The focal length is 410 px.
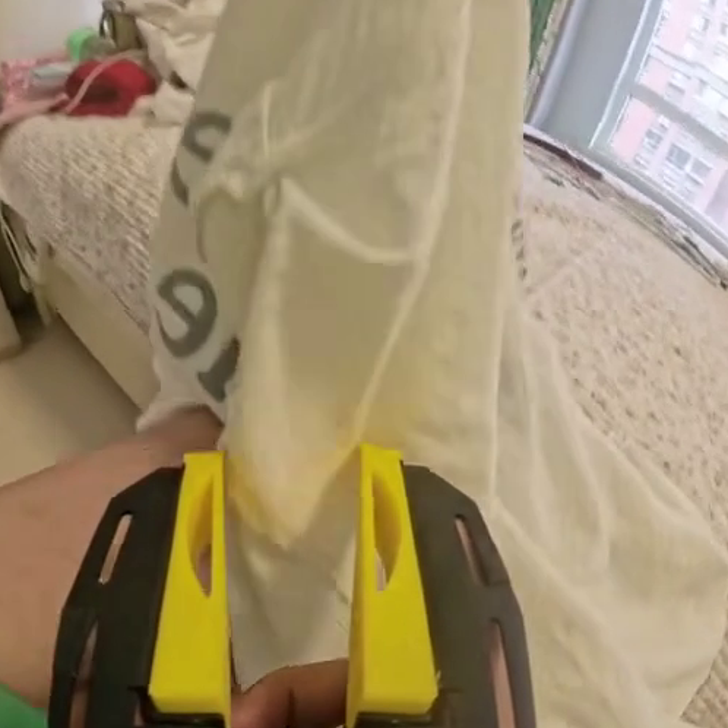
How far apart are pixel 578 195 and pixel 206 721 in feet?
3.872

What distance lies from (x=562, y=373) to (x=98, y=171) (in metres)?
0.575

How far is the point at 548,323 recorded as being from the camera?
0.338 metres

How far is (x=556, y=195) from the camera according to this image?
83.7cm

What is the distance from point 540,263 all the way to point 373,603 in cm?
46.7

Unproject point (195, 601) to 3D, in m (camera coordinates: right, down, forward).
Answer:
(-0.030, 0.042, 0.061)

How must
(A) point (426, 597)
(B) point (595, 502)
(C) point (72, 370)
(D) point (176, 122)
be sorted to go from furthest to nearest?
1. (C) point (72, 370)
2. (D) point (176, 122)
3. (B) point (595, 502)
4. (A) point (426, 597)

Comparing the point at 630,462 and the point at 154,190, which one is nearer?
the point at 630,462

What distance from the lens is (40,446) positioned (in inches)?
29.93

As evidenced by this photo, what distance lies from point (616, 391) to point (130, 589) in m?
0.347

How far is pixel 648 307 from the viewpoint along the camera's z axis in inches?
19.70

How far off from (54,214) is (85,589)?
0.666 m

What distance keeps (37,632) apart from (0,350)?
116.8 centimetres

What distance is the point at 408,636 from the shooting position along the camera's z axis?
0.200ft

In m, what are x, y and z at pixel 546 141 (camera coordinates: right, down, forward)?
(0.690, -0.850, 1.394)

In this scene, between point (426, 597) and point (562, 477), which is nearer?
point (426, 597)

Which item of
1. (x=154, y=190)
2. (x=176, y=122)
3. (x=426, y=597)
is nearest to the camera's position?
(x=426, y=597)

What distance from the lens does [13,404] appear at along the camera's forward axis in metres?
0.816

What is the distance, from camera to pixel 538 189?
2.653ft

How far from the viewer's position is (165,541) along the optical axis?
0.237 ft

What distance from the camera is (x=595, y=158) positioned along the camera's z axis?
2312 millimetres

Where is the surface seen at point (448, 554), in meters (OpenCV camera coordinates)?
(0.019, 0.039, 0.080)
